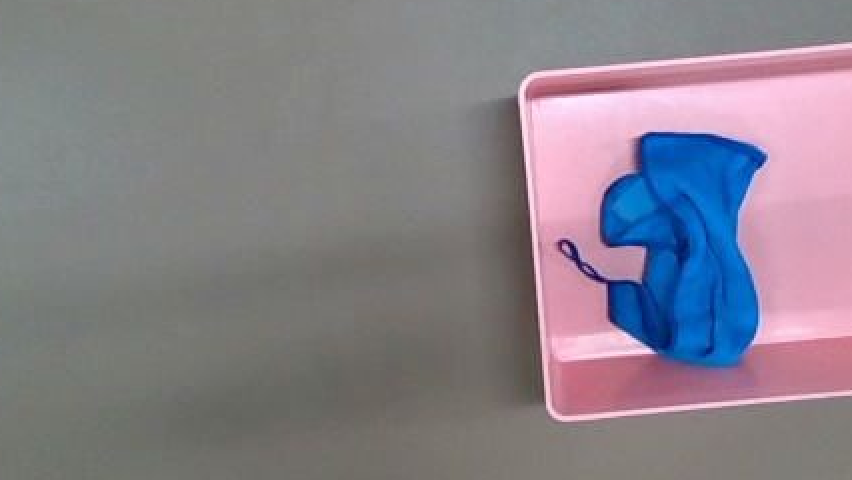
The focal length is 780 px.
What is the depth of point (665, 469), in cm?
65.3
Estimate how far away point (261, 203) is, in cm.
61.8
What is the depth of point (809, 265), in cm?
61.8
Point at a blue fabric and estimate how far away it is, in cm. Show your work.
Position in the image: (693, 303)
Edge pixels: (655, 348), (665, 132)
Apparent size = √((665 - 655)² + (348 - 132)²) = 216 px
True size ≈ 16.6 cm
Distance from the camera = focal length · true size / apparent size = 780 · 16.6 / 216 = 59.9 cm
